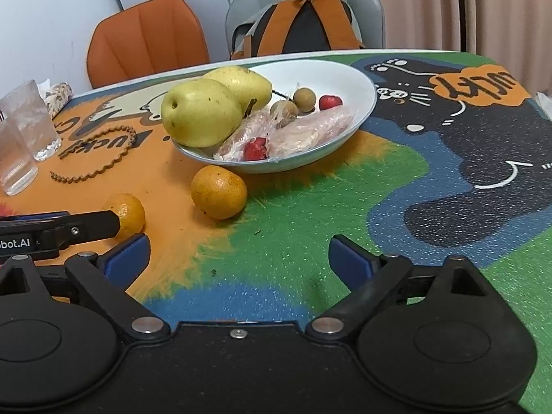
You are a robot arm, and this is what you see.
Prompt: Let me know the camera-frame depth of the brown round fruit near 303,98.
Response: 12.4 inches.

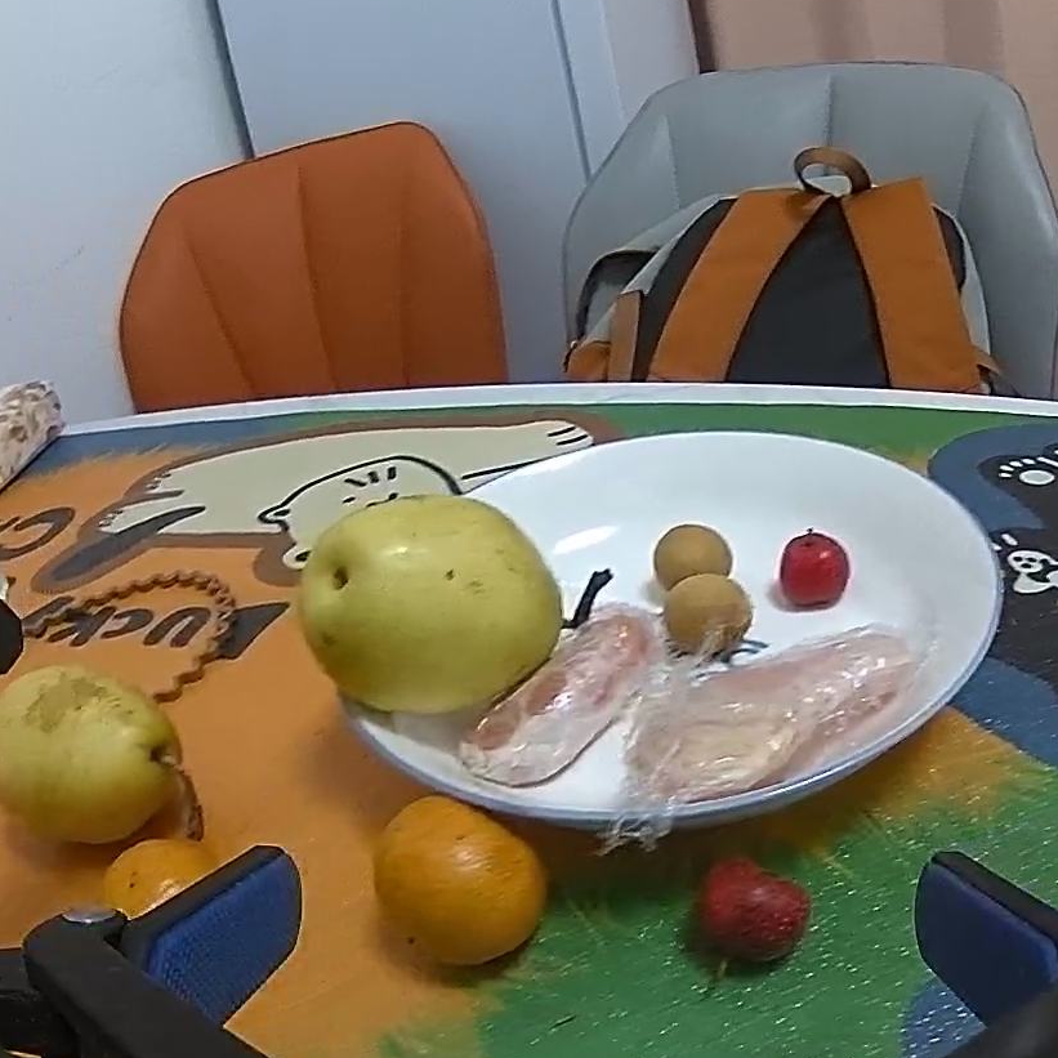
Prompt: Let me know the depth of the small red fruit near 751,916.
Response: 8.3 inches.

